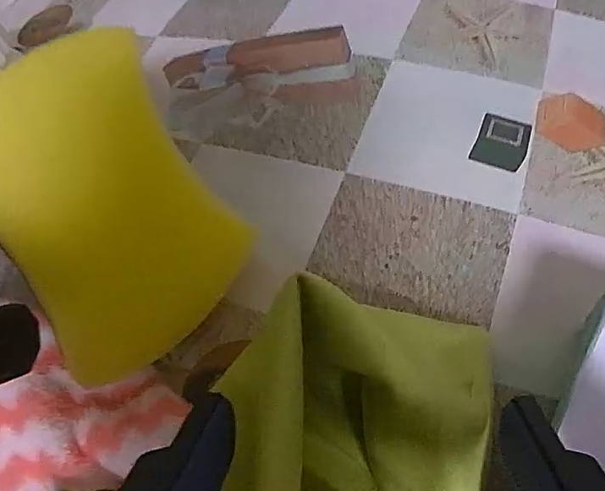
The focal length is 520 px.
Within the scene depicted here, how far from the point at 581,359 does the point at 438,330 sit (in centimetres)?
4.2

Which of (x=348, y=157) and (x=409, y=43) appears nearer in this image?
(x=348, y=157)

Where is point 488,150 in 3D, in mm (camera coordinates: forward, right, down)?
(187, 70, -37)

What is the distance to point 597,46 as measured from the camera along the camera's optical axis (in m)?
0.201

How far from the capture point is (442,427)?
0.113 metres

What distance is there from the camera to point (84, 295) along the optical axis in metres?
0.141

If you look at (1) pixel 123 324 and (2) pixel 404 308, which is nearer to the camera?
(1) pixel 123 324

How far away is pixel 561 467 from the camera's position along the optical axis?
78mm

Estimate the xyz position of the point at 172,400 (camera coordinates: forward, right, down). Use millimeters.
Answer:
(156, -42, 48)

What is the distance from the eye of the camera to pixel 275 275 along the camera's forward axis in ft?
0.600

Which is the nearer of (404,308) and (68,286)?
(68,286)

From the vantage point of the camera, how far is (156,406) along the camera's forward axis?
152mm

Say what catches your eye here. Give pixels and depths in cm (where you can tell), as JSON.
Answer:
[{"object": "sock", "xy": [49, 430], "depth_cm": 14.3}, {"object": "lime green cloth", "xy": [354, 413]}, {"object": "sponge", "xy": [91, 193]}]

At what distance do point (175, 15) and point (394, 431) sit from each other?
25.4 cm

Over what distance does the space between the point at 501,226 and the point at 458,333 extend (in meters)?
0.048

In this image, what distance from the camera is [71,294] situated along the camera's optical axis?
0.140 meters

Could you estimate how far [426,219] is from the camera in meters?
0.180

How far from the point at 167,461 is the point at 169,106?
0.612 ft
